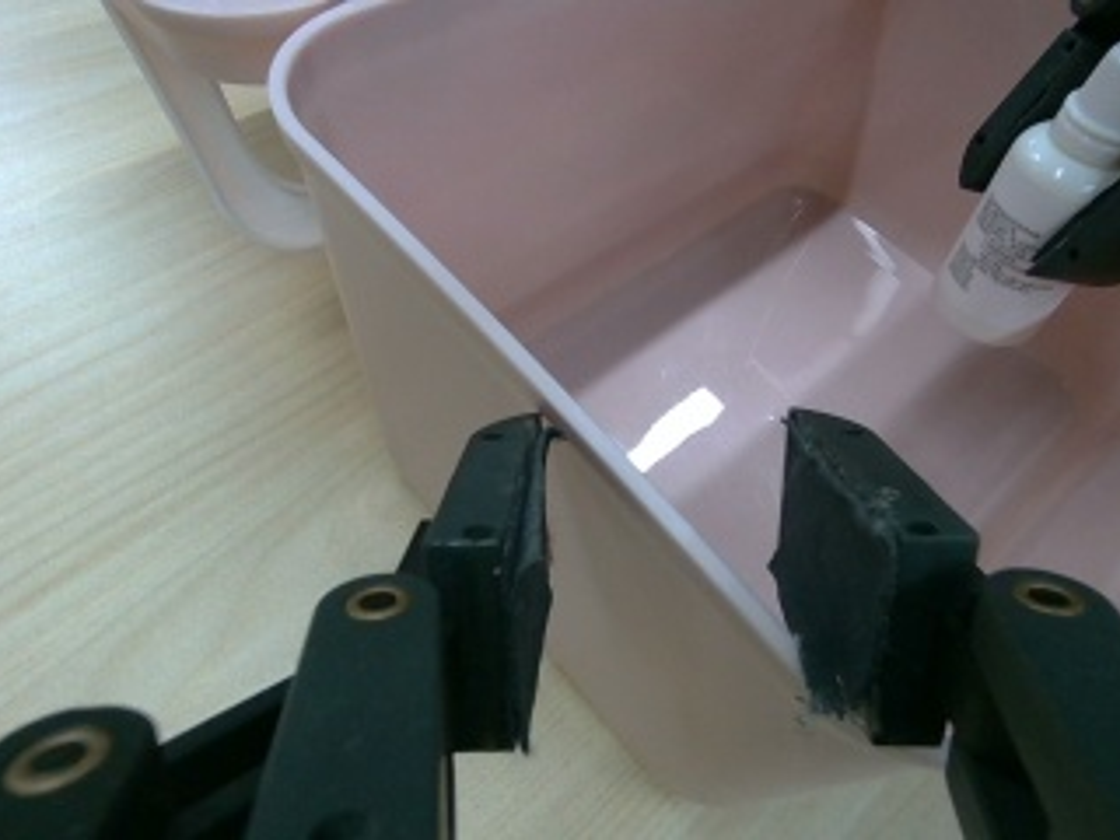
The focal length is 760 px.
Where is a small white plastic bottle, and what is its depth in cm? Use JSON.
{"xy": [1076, 148], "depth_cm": 16.6}
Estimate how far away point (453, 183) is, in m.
0.18
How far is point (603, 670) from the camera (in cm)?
16.2
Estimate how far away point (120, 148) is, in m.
0.29
